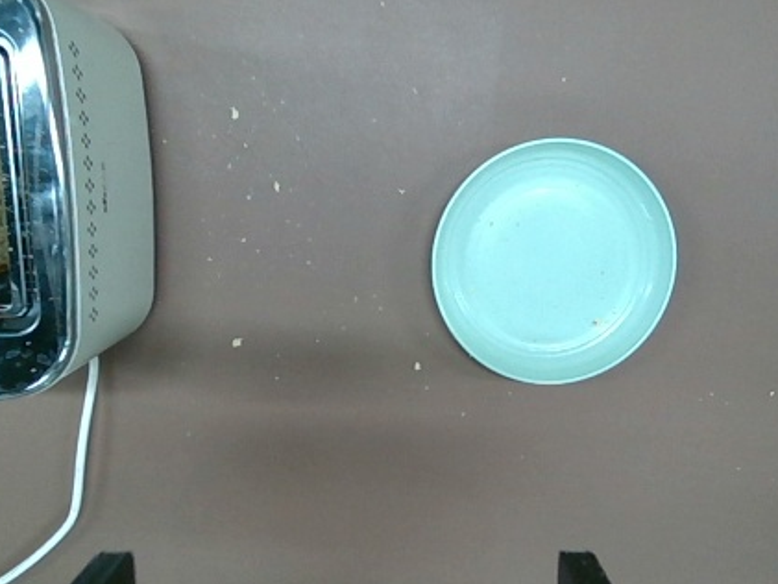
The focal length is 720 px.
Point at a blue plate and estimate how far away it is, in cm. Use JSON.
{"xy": [555, 243], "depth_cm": 58.3}
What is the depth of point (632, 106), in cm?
57.5
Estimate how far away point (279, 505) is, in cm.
61.5
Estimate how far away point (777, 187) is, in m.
0.590
